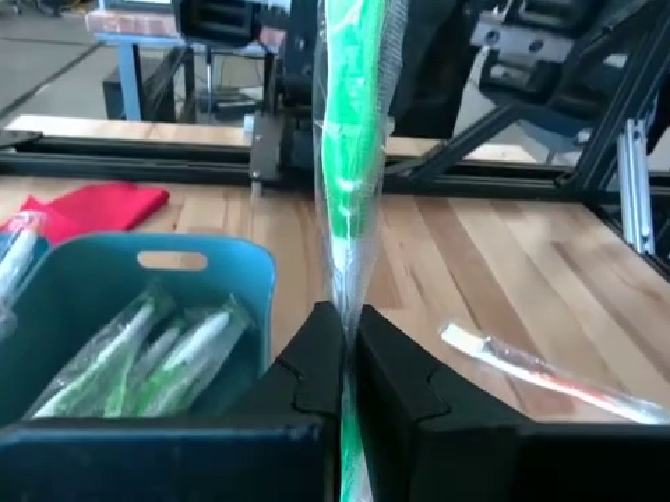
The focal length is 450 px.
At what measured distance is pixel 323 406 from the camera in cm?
6.1

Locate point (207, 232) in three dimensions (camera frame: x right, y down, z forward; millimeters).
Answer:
(-131, -19, 456)

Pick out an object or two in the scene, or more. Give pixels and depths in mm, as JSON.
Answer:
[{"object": "green toothbrush", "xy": [352, 127], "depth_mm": 94}]

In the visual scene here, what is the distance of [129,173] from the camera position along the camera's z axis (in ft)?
1.667

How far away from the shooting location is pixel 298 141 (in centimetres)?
51.0

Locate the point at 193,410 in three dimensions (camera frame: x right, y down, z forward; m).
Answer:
(-0.091, 0.102, 0.282)

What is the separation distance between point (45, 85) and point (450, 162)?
3.527 metres

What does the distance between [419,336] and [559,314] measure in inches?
5.50

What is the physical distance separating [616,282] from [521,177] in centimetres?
20.3

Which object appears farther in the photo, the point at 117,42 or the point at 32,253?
the point at 117,42

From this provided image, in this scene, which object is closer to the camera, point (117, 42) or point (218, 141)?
point (218, 141)

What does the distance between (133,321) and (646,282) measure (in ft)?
1.580

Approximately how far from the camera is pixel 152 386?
0.239 m

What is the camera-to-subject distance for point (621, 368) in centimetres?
37.0

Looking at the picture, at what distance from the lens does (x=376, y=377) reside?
7.6 centimetres

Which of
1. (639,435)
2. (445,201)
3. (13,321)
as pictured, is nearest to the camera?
(639,435)

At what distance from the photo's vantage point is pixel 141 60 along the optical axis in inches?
57.57

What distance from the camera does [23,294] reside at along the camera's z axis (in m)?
0.240
